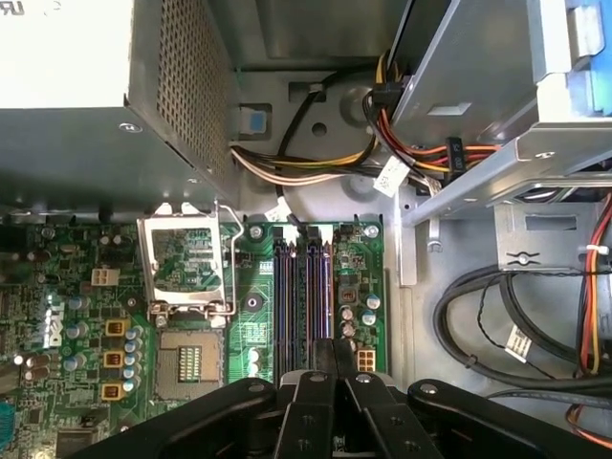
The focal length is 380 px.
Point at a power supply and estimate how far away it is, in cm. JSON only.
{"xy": [106, 106], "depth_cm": 9.8}
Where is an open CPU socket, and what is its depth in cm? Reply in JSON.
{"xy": [186, 360], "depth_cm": 22.6}
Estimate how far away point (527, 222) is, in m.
0.193
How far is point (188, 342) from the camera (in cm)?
22.6
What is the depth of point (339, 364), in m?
0.133
